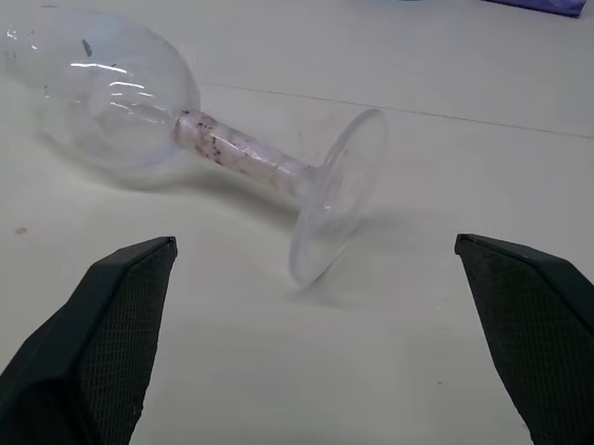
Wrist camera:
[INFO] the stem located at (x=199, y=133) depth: 18 centimeters
